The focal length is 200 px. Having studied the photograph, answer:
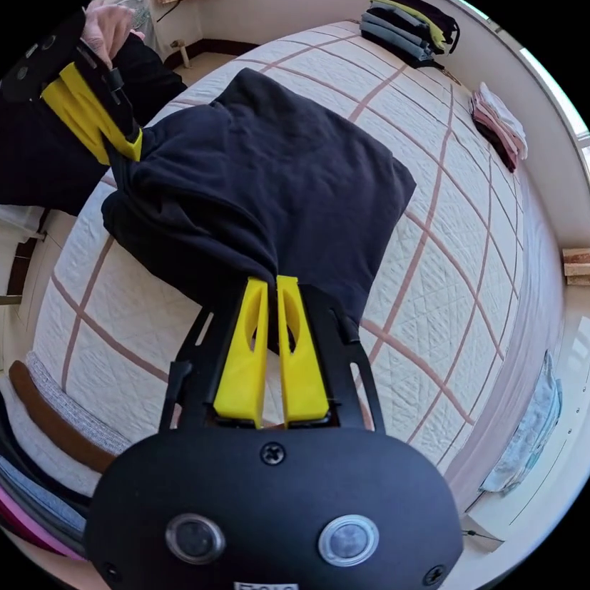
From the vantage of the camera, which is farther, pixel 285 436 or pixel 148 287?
pixel 148 287

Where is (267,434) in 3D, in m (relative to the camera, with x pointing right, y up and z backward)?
(-0.007, -0.039, -0.047)

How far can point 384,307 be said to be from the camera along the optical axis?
0.235 m

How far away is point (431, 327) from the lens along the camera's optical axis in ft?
0.829

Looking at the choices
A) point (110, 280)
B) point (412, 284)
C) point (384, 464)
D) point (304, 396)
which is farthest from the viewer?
point (412, 284)

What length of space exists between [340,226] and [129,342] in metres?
0.272

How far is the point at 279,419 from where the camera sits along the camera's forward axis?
206 mm

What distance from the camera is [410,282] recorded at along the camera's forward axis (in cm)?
24.3

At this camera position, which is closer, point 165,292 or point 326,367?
point 326,367

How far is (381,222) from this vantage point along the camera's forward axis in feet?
0.726

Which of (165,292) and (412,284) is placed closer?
(165,292)

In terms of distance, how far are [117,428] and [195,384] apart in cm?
27.0

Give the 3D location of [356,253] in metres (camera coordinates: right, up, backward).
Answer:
(0.069, 0.047, -0.217)

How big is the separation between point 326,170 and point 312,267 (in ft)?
0.386

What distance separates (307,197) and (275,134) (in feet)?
0.307

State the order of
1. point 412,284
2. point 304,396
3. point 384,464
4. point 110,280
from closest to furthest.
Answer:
point 384,464, point 304,396, point 110,280, point 412,284

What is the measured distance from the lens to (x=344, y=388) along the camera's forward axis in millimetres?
66

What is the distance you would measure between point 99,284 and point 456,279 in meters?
0.504

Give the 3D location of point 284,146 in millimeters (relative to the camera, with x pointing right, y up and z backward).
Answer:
(-9, 174, -197)

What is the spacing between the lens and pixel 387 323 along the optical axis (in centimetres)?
23.6

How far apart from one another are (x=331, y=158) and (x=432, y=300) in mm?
235

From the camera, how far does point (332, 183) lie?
0.683ft

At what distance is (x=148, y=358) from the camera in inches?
6.96
